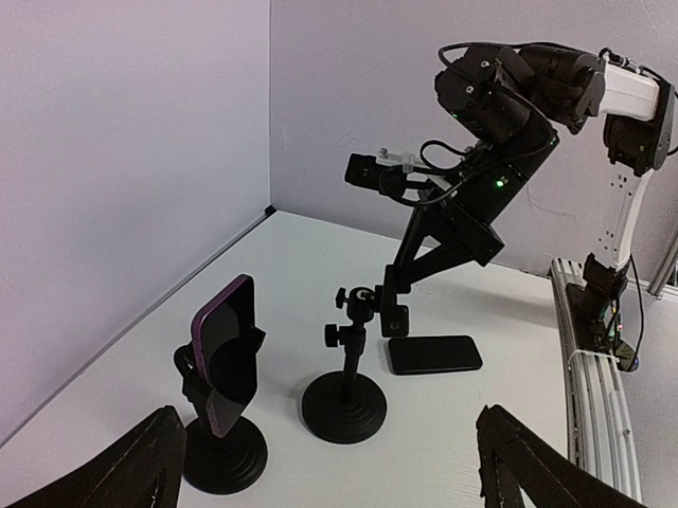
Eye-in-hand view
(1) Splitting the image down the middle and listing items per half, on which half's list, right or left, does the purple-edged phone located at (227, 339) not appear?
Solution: Right
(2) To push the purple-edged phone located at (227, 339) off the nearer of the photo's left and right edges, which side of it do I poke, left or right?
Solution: Right
